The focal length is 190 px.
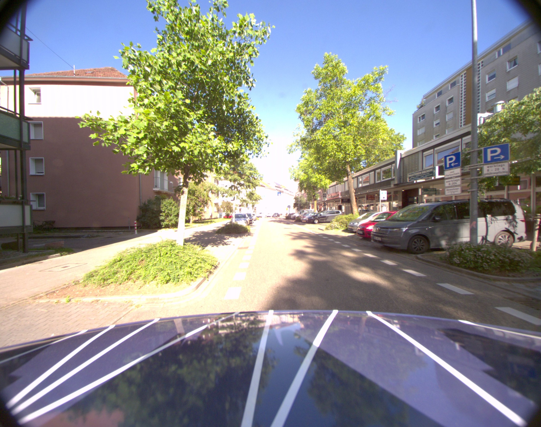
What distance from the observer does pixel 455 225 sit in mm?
6709

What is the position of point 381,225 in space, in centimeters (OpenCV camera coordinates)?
(463, 42, 803)

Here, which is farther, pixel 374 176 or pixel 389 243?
pixel 374 176

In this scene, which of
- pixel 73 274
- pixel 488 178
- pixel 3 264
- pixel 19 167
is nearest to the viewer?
pixel 488 178

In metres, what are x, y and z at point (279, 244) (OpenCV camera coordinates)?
(0.44, 1.51, 10.10)

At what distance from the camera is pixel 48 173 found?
15.1 m

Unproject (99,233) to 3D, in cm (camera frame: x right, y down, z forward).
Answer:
(-1325, 140, 1460)

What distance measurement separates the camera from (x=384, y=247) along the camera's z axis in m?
7.34

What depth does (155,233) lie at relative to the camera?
14777 mm

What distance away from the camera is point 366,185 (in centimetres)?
2666

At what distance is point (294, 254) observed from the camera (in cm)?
759

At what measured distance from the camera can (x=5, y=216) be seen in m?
5.93

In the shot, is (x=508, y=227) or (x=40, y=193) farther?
(x=40, y=193)

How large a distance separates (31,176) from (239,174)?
16375 mm

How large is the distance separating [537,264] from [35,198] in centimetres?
2775

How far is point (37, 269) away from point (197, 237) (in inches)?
302

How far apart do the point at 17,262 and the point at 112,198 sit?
35.4ft

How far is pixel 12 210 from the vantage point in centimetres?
609

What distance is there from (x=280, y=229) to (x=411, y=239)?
11688 mm

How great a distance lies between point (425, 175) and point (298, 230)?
10.6m

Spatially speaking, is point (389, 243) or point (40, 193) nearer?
point (389, 243)

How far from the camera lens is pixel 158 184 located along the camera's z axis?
19117mm

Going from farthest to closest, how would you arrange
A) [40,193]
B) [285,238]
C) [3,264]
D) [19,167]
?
[40,193], [285,238], [19,167], [3,264]
